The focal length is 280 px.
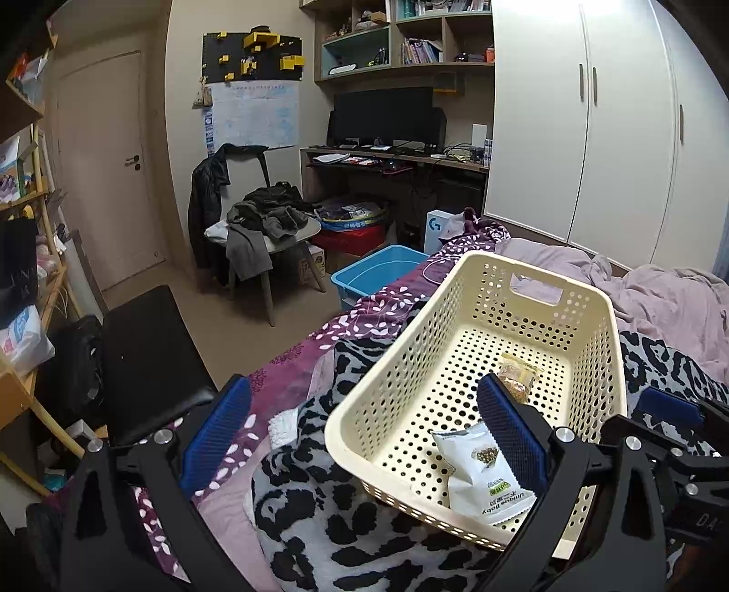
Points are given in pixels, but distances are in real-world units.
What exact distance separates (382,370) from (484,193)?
1.330m

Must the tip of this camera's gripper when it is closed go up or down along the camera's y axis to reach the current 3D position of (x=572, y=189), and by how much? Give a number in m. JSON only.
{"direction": "up", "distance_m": 0.512}

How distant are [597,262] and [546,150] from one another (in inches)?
20.94

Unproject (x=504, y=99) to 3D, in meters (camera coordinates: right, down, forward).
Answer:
(0.649, -0.905, 0.916)

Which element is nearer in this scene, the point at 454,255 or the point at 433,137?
the point at 454,255

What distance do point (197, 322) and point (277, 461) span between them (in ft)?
4.820

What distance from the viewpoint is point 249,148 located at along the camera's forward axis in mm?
1392

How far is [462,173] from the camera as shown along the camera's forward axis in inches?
53.69

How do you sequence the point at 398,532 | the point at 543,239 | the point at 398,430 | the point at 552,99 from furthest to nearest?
the point at 543,239 > the point at 552,99 > the point at 398,430 > the point at 398,532

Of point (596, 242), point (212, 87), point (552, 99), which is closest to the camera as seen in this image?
point (552, 99)

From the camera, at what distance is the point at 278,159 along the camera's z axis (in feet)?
6.125

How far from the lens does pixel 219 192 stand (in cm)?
132.0

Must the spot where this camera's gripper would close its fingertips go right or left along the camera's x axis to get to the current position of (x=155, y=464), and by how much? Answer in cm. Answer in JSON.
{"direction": "left", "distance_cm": 5.4}

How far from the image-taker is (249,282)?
1.785 meters

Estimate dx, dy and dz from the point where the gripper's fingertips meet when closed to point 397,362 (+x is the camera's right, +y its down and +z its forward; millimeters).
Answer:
(27, 13, 73)

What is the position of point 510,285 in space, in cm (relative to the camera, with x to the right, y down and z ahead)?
(18.2, -1.6, 31.2)

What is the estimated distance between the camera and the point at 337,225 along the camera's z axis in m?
1.602

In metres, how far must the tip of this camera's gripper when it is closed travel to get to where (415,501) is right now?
0.073

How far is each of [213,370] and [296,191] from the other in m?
1.041

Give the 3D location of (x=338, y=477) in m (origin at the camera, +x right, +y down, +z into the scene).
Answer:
(-0.021, 0.157, 0.210)

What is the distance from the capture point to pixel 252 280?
5.893 feet

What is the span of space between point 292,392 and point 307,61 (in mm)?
2336

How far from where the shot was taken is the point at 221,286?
5.735 feet

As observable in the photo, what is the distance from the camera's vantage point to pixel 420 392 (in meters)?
0.279

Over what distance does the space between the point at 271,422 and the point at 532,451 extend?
387 millimetres

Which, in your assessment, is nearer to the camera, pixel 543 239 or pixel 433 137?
pixel 543 239

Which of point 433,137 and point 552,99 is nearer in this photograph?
point 552,99
